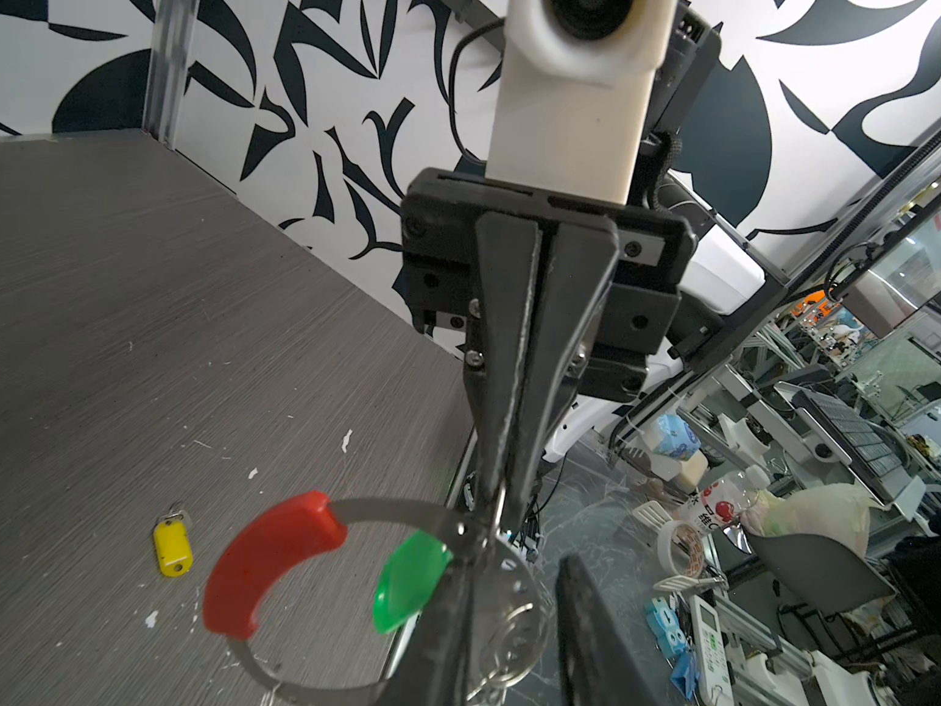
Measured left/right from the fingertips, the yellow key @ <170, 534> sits 29.8 centimeters to the left.
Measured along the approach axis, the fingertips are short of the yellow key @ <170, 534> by 19.4 centimeters.
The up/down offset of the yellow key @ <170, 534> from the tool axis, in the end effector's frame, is 20.9 centimeters down.
